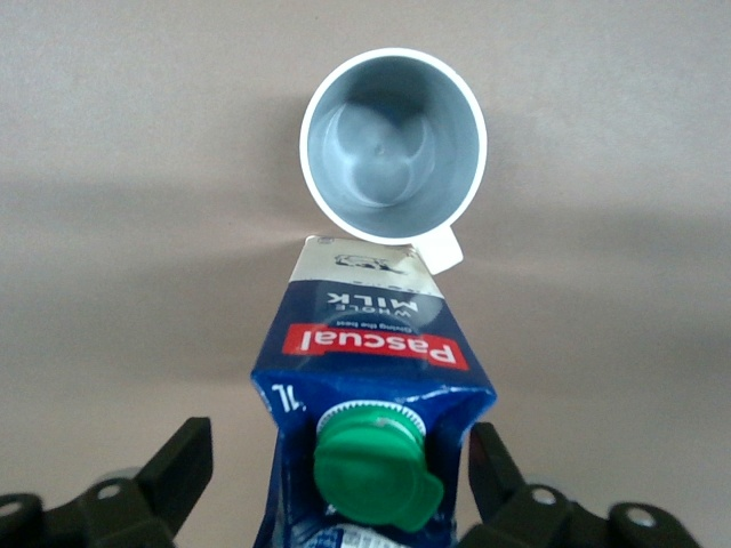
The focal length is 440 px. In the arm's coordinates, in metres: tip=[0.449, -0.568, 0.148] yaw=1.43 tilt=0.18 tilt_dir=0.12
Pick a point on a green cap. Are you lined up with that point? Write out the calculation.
Green cap: pixel (371, 474)
Where the gripper would land: (341, 446)
Gap right in the image ~ 0.010 m
Gap up in the image ~ 0.023 m (as if seen from straight overhead; perspective puts the point's pixel below the landing spot)
Image right, in the arm's axes = (cos(yaw), sin(yaw)) = (cos(1.43), sin(1.43)) = (0.140, 0.990)
Image up, in the arm's axes = (-sin(yaw), cos(yaw)) = (-0.990, 0.140)
Move = gap right * image right + gap up * image up = 0.010 * (0.140, 0.990) + 0.023 * (-0.990, 0.140) = (-0.021, 0.013) m
Goal = tip + move = (0.449, -0.568) + (-0.021, 0.013) = (0.428, -0.555) m
Length of the move = sqrt((-0.021)**2 + 0.013**2) = 0.025 m
Lined up (within 0.02 m)? 0.025 >= 0.02, so no
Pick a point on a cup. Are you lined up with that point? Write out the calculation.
Cup: pixel (394, 134)
Where the gripper would land: (341, 446)
Gap right in the image ~ 0.036 m
Gap up in the image ~ 0.118 m
Image right, in the arm's axes = (cos(yaw), sin(yaw)) = (cos(1.43), sin(1.43)) = (0.140, 0.990)
Image up, in the arm's axes = (-sin(yaw), cos(yaw)) = (-0.990, 0.140)
Move = gap right * image right + gap up * image up = 0.036 * (0.140, 0.990) + 0.118 * (-0.990, 0.140) = (-0.112, 0.052) m
Goal = tip + move = (0.449, -0.568) + (-0.112, 0.052) = (0.337, -0.516) m
Length of the move = sqrt((-0.112)**2 + 0.052**2) = 0.123 m
Lined up (within 0.02 m)? 0.123 >= 0.02, so no
